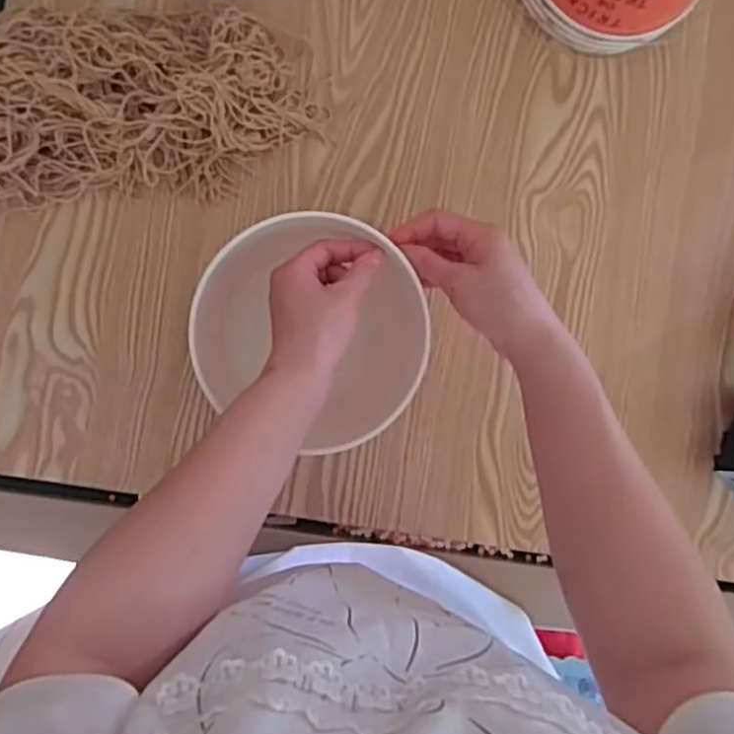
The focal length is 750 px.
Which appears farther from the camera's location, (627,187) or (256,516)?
(627,187)

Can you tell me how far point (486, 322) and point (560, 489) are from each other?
0.115 metres

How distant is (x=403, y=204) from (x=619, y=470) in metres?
0.294

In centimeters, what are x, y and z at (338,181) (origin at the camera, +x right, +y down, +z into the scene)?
(-2.5, -16.2, 63.6)

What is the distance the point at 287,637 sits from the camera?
363mm

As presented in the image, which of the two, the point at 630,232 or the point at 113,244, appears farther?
the point at 630,232

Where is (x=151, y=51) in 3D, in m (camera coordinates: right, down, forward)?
(-0.170, -0.249, 0.563)

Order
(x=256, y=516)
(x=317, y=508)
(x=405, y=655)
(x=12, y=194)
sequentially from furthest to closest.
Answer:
(x=317, y=508) → (x=12, y=194) → (x=256, y=516) → (x=405, y=655)

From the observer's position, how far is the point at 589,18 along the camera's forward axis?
613 millimetres

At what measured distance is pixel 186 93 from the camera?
0.541m

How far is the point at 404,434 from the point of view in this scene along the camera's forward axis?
66.0cm

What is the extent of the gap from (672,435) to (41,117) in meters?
0.602

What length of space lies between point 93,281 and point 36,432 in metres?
0.134

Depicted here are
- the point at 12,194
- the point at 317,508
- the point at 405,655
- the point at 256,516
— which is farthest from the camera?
the point at 317,508

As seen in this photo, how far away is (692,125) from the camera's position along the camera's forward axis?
2.240ft

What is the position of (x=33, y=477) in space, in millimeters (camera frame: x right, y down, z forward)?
(-280, 92, 614)

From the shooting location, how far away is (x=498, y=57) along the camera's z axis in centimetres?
64.9

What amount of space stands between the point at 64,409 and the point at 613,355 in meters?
0.481

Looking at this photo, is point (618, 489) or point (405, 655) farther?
point (618, 489)

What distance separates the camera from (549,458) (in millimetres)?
491

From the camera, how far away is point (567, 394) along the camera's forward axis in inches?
18.84

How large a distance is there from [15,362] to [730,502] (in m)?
0.641

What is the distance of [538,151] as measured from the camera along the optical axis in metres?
0.661
